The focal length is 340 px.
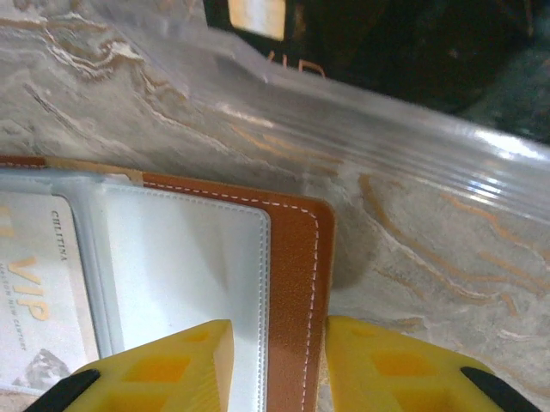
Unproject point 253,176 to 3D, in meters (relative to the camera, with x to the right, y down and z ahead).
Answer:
(-0.007, -0.009, 0.101)

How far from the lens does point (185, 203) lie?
9.4cm

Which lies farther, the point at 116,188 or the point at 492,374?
the point at 116,188

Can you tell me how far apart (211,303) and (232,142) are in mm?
49

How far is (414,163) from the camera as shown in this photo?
0.294 ft

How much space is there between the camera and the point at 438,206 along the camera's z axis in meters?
0.09

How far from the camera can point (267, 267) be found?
9.2cm

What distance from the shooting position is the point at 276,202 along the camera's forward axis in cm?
8.6

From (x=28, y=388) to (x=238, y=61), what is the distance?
0.516ft

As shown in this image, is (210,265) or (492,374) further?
(210,265)

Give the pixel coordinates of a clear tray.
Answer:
(412, 120)

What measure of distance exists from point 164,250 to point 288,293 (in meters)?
0.04

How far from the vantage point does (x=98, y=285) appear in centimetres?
11.2

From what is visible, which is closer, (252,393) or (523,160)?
(523,160)

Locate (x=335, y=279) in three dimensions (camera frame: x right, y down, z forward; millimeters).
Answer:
(19, 23, 106)

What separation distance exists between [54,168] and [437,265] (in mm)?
128

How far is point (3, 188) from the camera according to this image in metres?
0.11

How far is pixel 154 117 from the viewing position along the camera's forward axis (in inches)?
4.00
